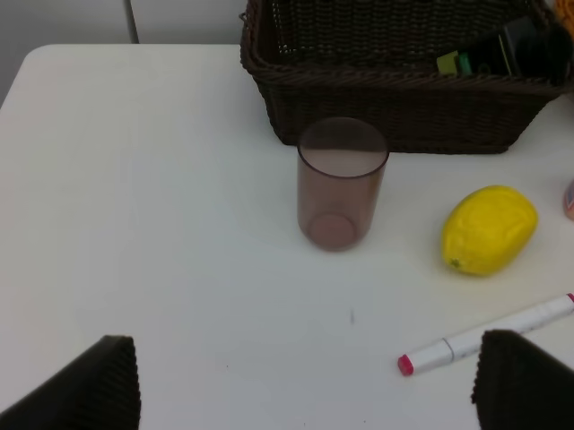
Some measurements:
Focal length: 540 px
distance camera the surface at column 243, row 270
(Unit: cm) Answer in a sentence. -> Measured from the camera, the surface at column 243, row 270 is 44cm away.
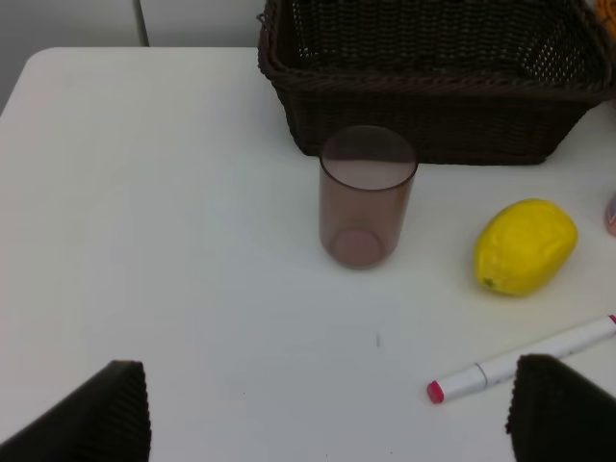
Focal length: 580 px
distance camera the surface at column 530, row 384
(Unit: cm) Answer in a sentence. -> Measured from the camera, the surface at column 530, row 384 is 11cm away.
